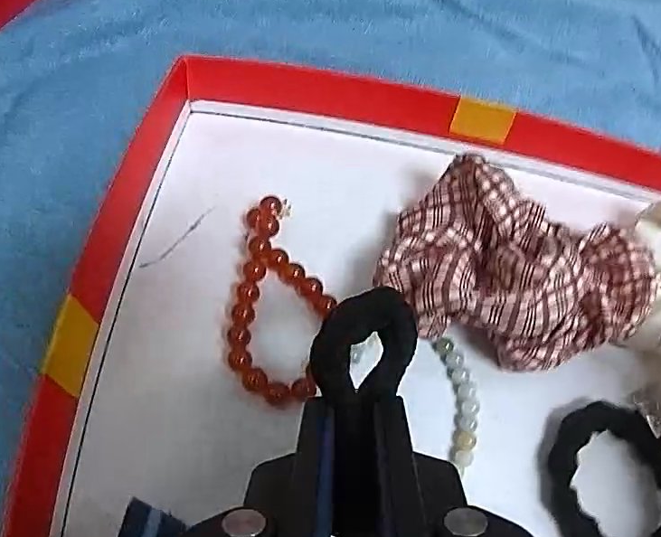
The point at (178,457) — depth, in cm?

15.1 centimeters, roughly.

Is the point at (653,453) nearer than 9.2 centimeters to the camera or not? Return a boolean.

false

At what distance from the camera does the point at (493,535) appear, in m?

The point at (493,535) sits about 0.074 meters away.

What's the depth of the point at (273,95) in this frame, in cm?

About 21.7 centimeters.

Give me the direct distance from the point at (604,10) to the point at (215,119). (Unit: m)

0.277 meters

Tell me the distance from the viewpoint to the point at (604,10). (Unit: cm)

31.5 centimeters or so.

